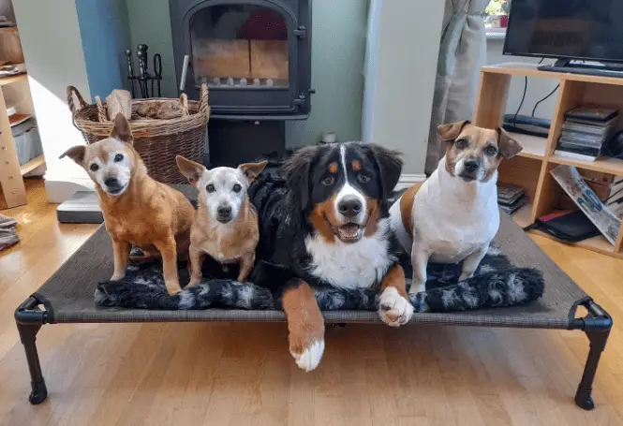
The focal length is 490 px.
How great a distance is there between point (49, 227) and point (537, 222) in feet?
8.33

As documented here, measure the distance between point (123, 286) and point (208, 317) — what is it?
0.29m

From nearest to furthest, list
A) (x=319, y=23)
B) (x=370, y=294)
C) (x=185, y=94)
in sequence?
1. (x=370, y=294)
2. (x=185, y=94)
3. (x=319, y=23)

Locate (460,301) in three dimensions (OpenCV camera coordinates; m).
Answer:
(0.44, 0.26, 1.47)

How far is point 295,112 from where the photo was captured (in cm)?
291

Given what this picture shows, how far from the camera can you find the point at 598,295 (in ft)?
6.69

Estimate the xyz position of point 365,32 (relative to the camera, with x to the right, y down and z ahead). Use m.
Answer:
(0.35, -1.16, 3.16)

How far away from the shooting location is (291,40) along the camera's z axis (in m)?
2.74

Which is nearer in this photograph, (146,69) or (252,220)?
(252,220)

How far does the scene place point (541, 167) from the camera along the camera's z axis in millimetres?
2512

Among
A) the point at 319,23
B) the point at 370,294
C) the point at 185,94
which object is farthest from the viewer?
the point at 319,23

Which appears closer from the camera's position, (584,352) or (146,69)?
(584,352)

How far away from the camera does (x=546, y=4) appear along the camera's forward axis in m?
2.41

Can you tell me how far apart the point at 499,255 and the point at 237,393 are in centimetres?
109

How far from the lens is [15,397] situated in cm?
148

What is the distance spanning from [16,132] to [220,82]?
3.97 feet

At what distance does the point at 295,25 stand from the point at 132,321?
6.21ft

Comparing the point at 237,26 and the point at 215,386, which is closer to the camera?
the point at 215,386

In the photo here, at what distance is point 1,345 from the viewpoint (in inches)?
66.9

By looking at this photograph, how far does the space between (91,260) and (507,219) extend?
5.61 feet

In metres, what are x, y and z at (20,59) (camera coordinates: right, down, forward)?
(-1.72, -0.91, 2.91)

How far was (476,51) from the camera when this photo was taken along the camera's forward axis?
2.81 m

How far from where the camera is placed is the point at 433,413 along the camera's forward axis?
1444mm
